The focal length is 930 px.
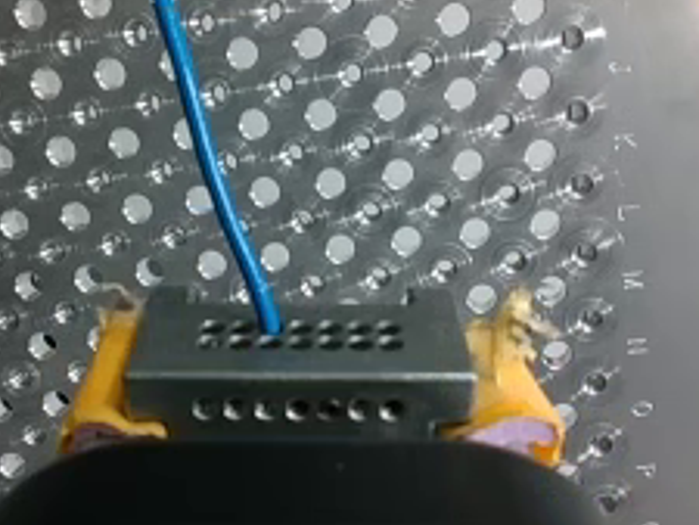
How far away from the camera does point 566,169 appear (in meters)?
0.268

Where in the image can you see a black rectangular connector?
(262, 374)

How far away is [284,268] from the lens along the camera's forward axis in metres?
0.281

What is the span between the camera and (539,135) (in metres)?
0.267

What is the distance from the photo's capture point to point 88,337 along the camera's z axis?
29.2 centimetres

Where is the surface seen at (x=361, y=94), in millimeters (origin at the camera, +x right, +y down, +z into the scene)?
(3, -48, 267)

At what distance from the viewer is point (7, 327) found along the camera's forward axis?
0.965 ft

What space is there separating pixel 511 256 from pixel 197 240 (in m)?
0.094

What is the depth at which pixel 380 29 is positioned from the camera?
0.262 metres

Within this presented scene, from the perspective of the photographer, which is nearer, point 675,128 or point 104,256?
point 675,128

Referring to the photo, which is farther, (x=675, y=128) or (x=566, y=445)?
(x=566, y=445)

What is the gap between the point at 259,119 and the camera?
271mm

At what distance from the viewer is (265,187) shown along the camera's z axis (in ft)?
0.904

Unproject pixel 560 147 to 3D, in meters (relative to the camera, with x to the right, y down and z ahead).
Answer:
(0.059, -0.032, 0.267)

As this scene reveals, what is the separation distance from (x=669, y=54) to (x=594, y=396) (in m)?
0.100

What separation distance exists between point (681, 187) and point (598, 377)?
6.0 centimetres

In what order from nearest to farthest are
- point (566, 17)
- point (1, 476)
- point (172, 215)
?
point (566, 17)
point (172, 215)
point (1, 476)

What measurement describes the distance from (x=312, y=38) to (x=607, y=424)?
0.473 feet
